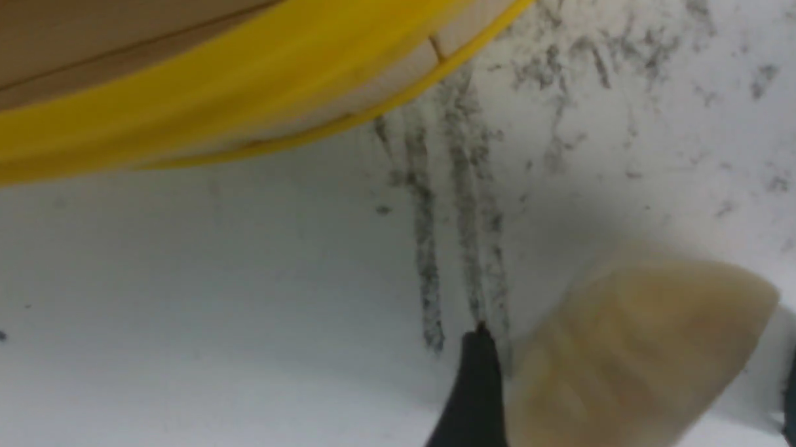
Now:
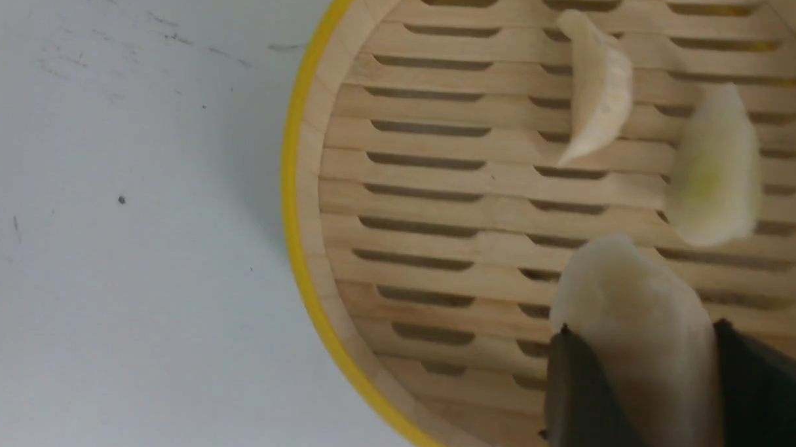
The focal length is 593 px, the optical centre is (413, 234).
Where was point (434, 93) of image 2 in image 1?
out of view
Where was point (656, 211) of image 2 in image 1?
out of view
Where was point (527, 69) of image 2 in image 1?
out of view
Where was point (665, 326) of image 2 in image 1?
moved
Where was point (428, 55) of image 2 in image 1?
out of view
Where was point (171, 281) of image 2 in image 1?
out of view
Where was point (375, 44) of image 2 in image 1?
out of view
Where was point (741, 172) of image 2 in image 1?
out of view
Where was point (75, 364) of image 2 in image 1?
out of view
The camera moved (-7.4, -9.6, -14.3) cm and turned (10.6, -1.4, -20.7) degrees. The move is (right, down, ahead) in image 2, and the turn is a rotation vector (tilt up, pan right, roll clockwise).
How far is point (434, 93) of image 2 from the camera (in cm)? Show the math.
In image 1: out of view, so can't triangulate
Depth ≈ 25.6 cm
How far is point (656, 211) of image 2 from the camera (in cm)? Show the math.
In image 1: out of view, so can't triangulate
Depth ≈ 23.7 cm
